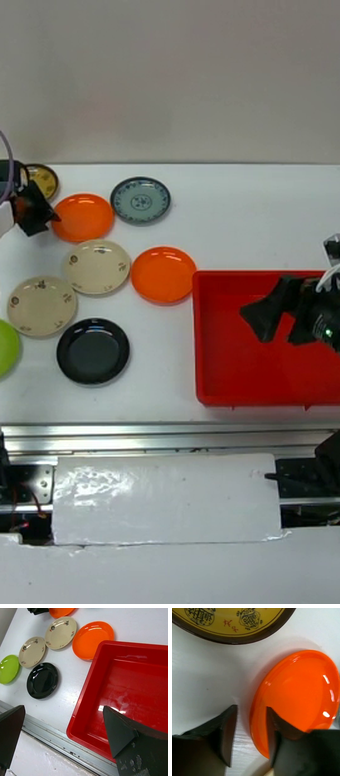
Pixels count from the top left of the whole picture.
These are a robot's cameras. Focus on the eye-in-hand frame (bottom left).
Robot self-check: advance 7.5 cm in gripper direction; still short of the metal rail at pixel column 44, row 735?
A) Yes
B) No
A
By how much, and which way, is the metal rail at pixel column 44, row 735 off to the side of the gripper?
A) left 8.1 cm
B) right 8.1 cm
A
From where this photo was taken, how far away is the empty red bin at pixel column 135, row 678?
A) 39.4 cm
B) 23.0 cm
A
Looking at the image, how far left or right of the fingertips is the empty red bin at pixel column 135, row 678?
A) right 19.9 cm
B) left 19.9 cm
A
